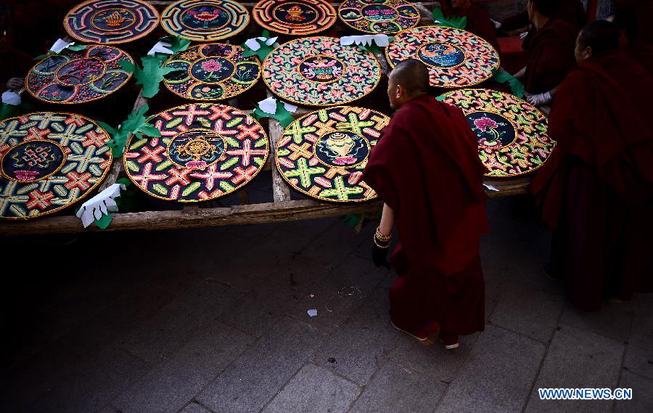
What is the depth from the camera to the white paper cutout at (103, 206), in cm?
275.2
